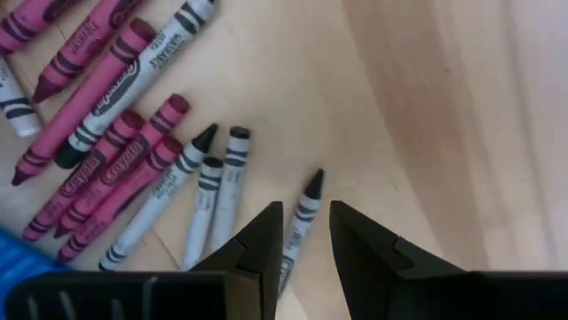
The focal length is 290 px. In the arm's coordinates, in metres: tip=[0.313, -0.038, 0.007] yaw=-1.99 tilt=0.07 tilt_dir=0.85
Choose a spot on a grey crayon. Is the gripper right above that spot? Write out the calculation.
Grey crayon: at (311, 201)
Going straight down, the gripper lands at: (310, 198)
Gap right in the image ≈ 0.000 m
Gap up in the image ≈ -0.001 m
Image right, in the arm's axes = (cos(yaw), sin(yaw)) = (cos(-1.99), sin(-1.99)) = (-0.407, -0.913)
Image up, in the arm's axes = (-sin(yaw), cos(yaw)) = (0.913, -0.407)
Move = gap right × image right + gap up × image up = 0.000 × (-0.407, -0.913) + (-0.001) × (0.913, -0.407) = (-0.001, 0.000) m
New position = tip + move = (0.313, -0.038) + (-0.001, 0.000) = (0.312, -0.038) m
Distance to move = √((-0.001)² + 0.000²) = 0.001 m
Lined up (within 0.02 m)? 0.001 < 0.02, so yes
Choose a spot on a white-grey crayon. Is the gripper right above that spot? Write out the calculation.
White-grey crayon: at (211, 167)
Going straight down, the gripper lands at: (310, 198)
Gap right in the image ≈ -0.039 m
Gap up in the image ≈ 0.014 m
Image right, in the arm's axes = (cos(yaw), sin(yaw)) = (cos(-1.99), sin(-1.99)) = (-0.407, -0.913)
Image up, in the arm's axes = (-sin(yaw), cos(yaw)) = (0.913, -0.407)
Move = gap right × image right + gap up × image up = -0.039 × (-0.407, -0.913) + 0.014 × (0.913, -0.407) = (0.029, 0.030) m
New position = tip + move = (0.313, -0.038) + (0.029, 0.030) = (0.342, -0.008) m
Distance to move = √(0.029² + 0.030²) = 0.042 m
Lined up (within 0.02 m)? 0.042 ≥ 0.02, so no
